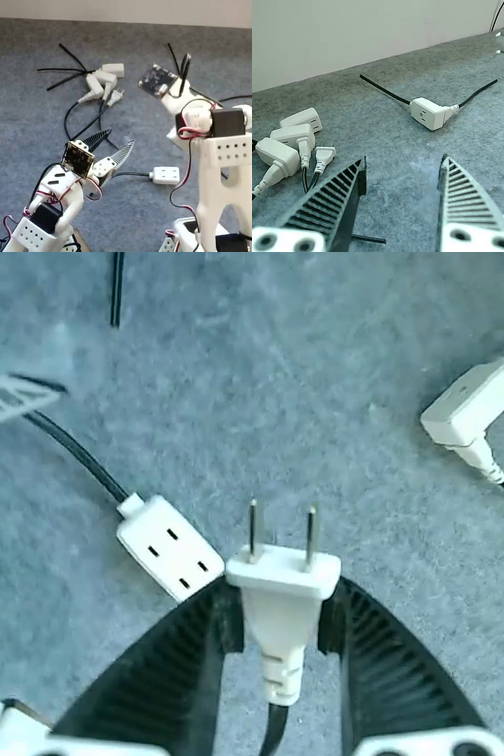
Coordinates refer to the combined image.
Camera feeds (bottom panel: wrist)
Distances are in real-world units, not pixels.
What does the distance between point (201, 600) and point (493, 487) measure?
23.0 centimetres

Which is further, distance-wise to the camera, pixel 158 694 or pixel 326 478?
pixel 326 478

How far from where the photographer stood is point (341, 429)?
26.2cm

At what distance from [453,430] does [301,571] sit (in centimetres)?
16.1

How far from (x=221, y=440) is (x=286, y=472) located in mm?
37

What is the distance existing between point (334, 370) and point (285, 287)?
0.153 feet

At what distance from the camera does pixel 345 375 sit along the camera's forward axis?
0.843 feet

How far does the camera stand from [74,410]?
23.9 cm

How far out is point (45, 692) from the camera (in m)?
0.259

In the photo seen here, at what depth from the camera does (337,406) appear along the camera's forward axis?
0.850ft

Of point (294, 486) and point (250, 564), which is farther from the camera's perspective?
point (294, 486)

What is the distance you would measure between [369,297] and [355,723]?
0.227 metres

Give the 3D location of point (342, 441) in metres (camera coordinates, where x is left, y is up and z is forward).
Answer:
(-0.048, 0.033, 0.263)

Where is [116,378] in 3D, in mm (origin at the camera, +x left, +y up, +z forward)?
(62, 58, 239)

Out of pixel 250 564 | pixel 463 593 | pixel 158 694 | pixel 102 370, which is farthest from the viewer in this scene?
pixel 463 593

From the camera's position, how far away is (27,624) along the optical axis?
0.253 meters

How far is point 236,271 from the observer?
9.42 inches

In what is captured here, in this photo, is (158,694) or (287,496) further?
(287,496)

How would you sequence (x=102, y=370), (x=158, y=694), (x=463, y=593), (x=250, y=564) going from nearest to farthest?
1. (x=158, y=694)
2. (x=250, y=564)
3. (x=102, y=370)
4. (x=463, y=593)

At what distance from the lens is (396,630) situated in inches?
4.12

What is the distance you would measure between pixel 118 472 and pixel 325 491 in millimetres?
105

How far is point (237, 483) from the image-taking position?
257 mm

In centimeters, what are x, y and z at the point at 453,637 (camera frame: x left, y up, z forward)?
(-12.3, -8.1, 29.5)
